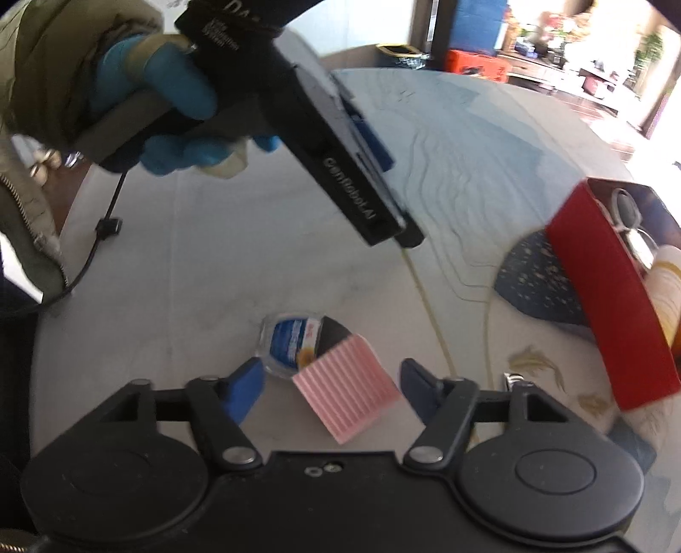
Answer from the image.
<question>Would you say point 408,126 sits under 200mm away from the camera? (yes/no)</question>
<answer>No.</answer>
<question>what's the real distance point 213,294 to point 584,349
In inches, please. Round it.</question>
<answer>~11in.</answer>
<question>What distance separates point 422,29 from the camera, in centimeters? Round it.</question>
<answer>~146cm.</answer>
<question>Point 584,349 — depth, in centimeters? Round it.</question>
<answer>~19cm.</answer>
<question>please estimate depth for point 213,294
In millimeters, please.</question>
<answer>~197mm.</answer>
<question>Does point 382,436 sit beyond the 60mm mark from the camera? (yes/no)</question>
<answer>Yes.</answer>
